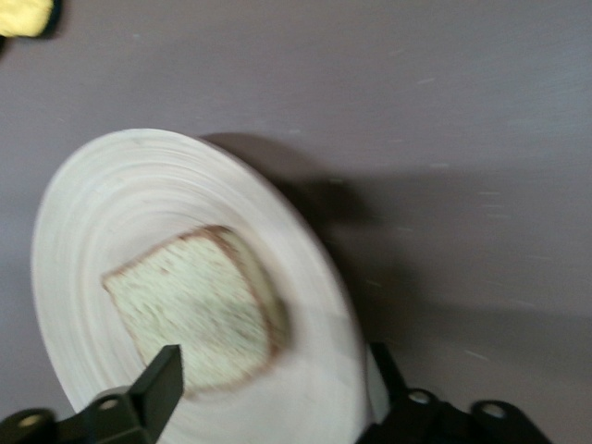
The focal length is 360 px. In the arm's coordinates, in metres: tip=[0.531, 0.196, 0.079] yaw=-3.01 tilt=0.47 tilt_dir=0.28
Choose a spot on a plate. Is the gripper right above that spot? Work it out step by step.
Plate: at (306, 268)
Going straight down, the gripper lands at: (318, 311)
Error right in the picture ~ -0.007 m
Error up in the picture ~ 0.025 m
Picture right, in the arm's axes = (cos(yaw), sin(yaw)) = (cos(-3.01), sin(-3.01)) = (-0.991, -0.131)
Picture up, in the arm's axes = (-sin(yaw), cos(yaw)) = (0.131, -0.991)
Move = error right * picture right + error up * picture up = -0.007 * (-0.991, -0.131) + 0.025 * (0.131, -0.991) = (0.010, -0.024) m
New position = tip + move = (0.531, 0.196) + (0.010, -0.024) = (0.541, 0.172) m
Distance to move = sqrt(0.010**2 + (-0.024)**2) = 0.026 m
Lined up (within 0.02 m)? 0.026 >= 0.02, so no
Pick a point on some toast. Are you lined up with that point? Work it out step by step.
Toast: at (200, 319)
Going straight down, the gripper lands at: (318, 311)
Error right in the picture ~ -0.096 m
Error up in the picture ~ -0.027 m
Picture right, in the arm's axes = (cos(yaw), sin(yaw)) = (cos(-3.01), sin(-3.01)) = (-0.991, -0.131)
Picture up, in the arm's axes = (-sin(yaw), cos(yaw)) = (0.131, -0.991)
Move = error right * picture right + error up * picture up = -0.096 * (-0.991, -0.131) + (-0.027) * (0.131, -0.991) = (0.092, 0.039) m
New position = tip + move = (0.531, 0.196) + (0.092, 0.039) = (0.623, 0.235) m
Distance to move = sqrt(0.092**2 + 0.039**2) = 0.100 m
Lined up (within 0.02 m)? 0.100 >= 0.02, so no
